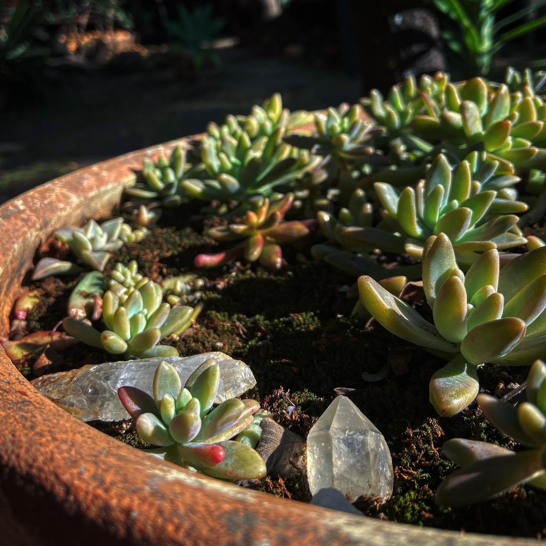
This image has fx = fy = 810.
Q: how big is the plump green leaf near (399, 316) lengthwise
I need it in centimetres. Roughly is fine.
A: I make the plump green leaf near (399, 316) about 5 centimeters.
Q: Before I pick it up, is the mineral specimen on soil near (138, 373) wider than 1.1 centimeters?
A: yes
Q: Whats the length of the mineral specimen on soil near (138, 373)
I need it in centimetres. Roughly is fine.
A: I'd say 9 centimeters.
